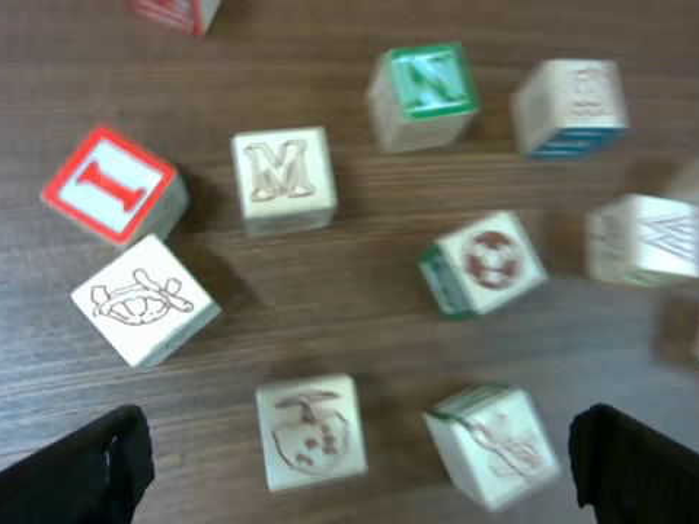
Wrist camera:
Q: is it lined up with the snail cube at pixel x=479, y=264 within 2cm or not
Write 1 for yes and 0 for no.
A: 0
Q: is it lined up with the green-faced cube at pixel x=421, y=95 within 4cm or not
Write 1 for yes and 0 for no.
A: 0
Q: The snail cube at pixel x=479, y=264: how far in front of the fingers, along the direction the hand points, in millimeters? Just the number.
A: 80
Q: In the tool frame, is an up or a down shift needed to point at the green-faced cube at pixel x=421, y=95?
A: up
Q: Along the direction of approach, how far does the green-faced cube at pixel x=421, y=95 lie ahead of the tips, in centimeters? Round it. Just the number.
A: 12
